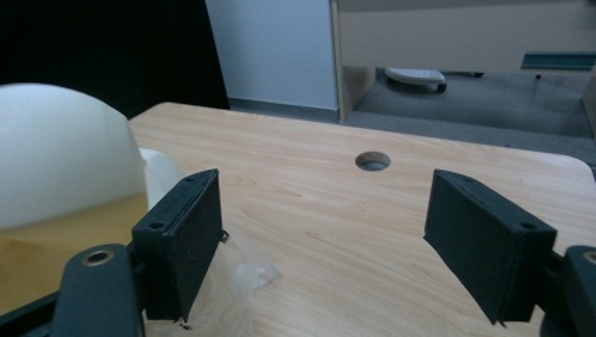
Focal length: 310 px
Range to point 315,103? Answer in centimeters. 173.3 centimeters
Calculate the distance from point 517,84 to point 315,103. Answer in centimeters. 116.0 centimeters
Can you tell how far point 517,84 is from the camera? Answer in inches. 67.9 inches
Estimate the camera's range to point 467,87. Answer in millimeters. 1784 millimeters
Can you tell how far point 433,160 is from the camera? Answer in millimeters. 409 millimeters
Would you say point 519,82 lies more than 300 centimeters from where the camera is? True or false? false
